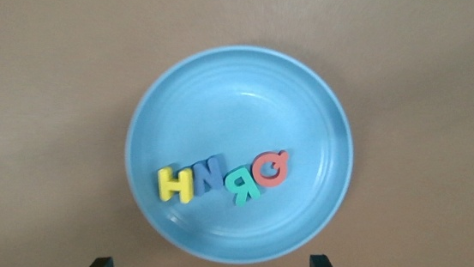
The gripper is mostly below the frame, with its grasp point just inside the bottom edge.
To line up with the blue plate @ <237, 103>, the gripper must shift right.
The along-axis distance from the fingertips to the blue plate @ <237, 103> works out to 14.5 cm.
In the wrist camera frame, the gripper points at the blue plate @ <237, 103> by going up.
